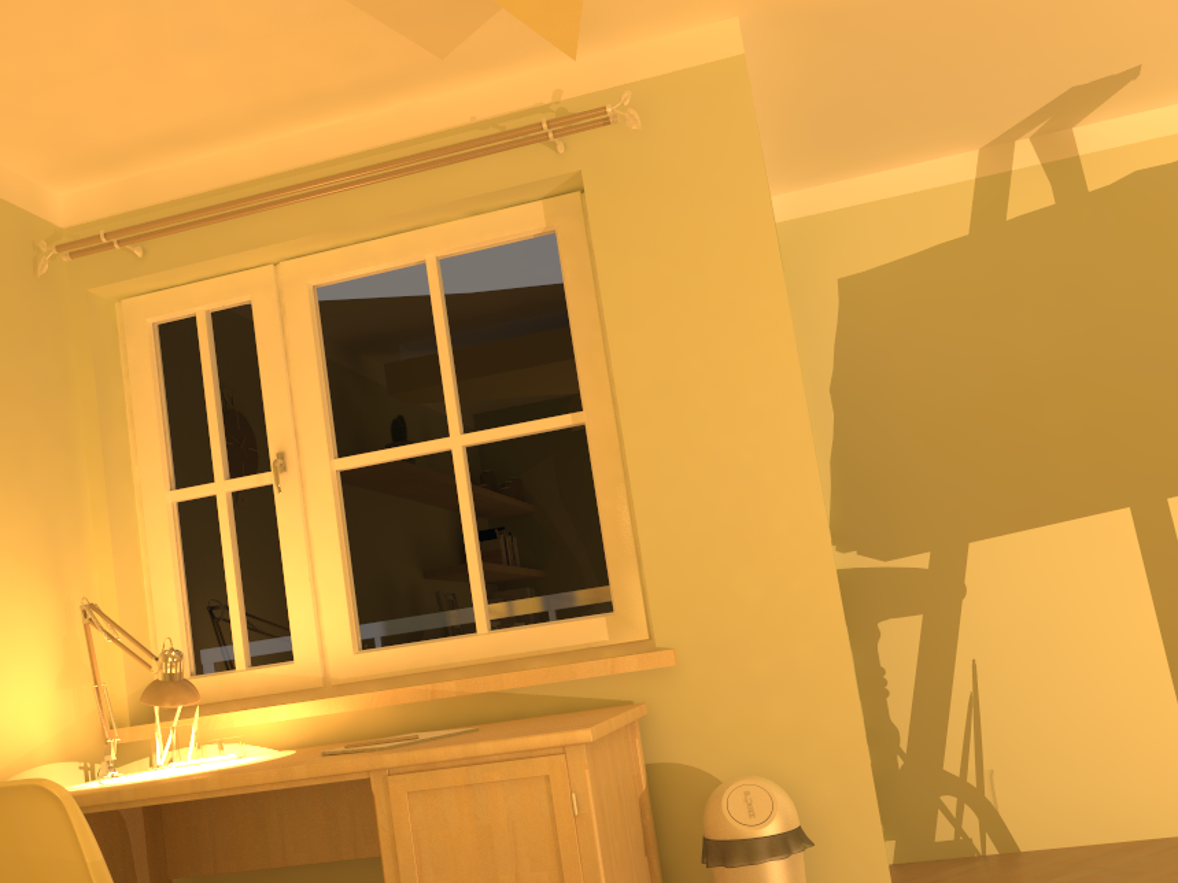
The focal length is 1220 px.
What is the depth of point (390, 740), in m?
2.741
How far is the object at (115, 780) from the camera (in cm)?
287.3
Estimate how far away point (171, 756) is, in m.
3.118
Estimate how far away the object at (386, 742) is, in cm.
268.6
